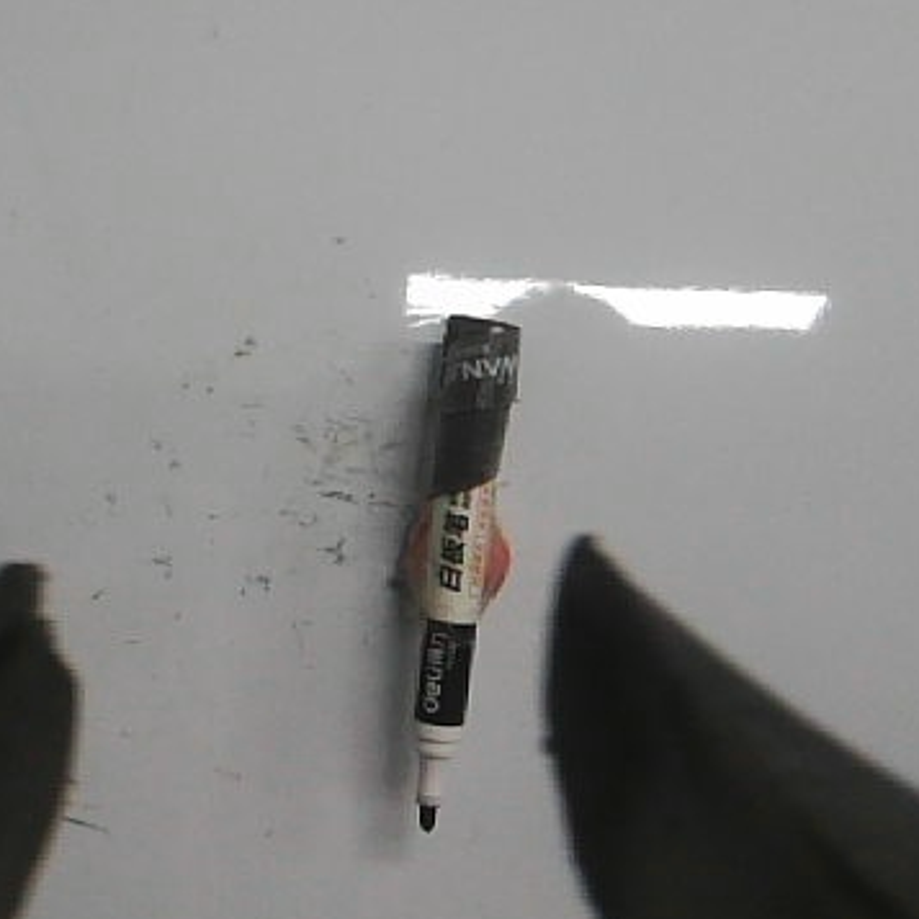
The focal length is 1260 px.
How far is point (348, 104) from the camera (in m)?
0.37
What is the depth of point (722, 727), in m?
0.09
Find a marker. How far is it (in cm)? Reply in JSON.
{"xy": [462, 565], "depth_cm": 34.2}
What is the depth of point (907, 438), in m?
0.37
